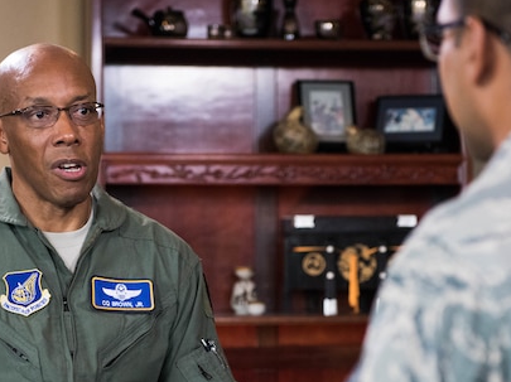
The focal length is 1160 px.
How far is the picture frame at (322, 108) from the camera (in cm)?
439.5
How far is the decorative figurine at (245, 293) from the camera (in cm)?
429.3
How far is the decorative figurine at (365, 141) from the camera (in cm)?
426.6
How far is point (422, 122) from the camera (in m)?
4.38
